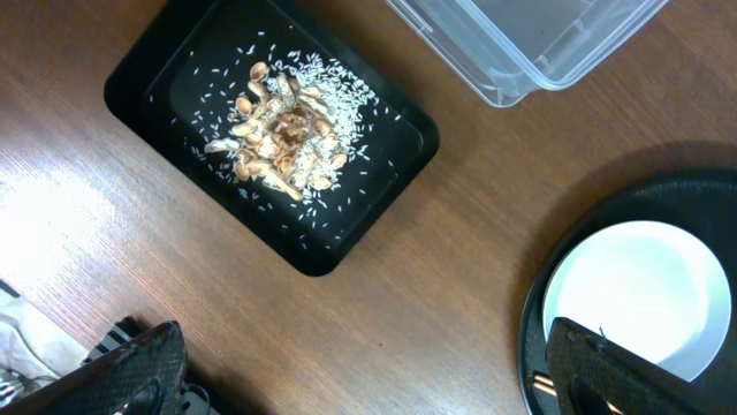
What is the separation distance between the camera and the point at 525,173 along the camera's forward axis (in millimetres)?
383

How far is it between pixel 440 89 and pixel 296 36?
0.151 meters

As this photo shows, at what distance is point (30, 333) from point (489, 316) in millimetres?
493

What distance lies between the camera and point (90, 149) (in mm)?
380

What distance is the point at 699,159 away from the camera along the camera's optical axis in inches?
14.98

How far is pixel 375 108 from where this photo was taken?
373 mm

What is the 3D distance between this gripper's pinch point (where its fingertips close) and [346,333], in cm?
32.0

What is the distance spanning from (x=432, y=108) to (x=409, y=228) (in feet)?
0.406

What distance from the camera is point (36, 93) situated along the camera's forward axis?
0.375m

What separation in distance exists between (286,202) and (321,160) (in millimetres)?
56

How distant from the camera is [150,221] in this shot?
387 millimetres

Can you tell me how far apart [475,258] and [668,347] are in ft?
0.739

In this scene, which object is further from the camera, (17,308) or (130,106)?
(17,308)

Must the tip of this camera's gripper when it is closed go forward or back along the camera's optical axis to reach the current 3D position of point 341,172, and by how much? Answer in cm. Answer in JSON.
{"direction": "forward", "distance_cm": 28.4}

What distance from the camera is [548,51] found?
36.7cm

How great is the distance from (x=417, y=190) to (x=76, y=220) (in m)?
0.357

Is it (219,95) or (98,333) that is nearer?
(219,95)

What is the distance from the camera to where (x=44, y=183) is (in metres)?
0.384

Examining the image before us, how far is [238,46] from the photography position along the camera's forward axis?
36.6 cm

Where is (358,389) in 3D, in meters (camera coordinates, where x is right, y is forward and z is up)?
(-0.012, 0.405, -0.196)

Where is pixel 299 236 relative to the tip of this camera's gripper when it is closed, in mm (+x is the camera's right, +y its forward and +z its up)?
(-71, 291, 4)

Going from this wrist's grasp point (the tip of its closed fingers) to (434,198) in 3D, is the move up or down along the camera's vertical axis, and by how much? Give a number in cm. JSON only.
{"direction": "up", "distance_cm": 4.4}

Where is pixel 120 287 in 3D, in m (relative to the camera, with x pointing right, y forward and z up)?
(-0.265, 0.394, -0.084)

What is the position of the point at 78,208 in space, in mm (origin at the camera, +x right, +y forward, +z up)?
(-303, 386, 0)
